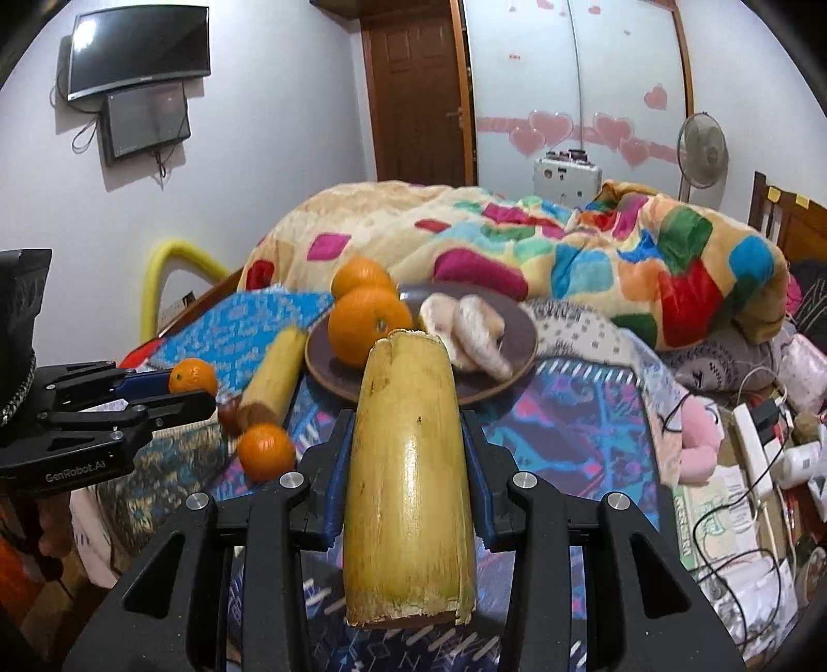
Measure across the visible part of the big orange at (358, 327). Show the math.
Real size: about 6.3 cm
Endpoints: (331, 349), (397, 296)
Apparent size = sqrt((397 - 331)^2 + (349 - 296)^2) = 85 px
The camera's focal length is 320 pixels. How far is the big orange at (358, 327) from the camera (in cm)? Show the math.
Depth = focal length * real size / apparent size = 320 * 6.3 / 85 = 23.7 cm
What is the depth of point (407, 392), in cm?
10.3
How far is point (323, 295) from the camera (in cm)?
39.5
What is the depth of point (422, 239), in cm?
60.9
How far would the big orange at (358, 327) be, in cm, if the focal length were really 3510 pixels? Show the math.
Depth = focal length * real size / apparent size = 3510 * 6.3 / 85 = 260.2 cm
